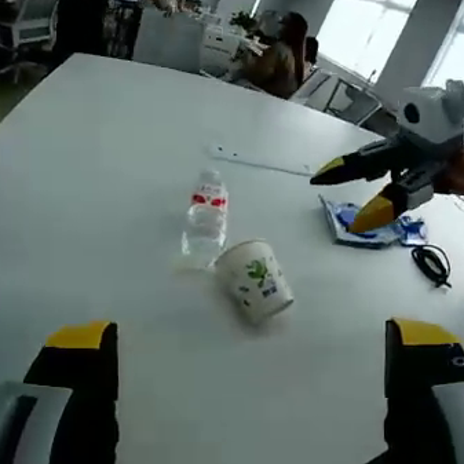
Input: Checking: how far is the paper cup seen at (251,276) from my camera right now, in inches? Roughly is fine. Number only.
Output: 12
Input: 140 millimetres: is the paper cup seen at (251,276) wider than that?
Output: No.
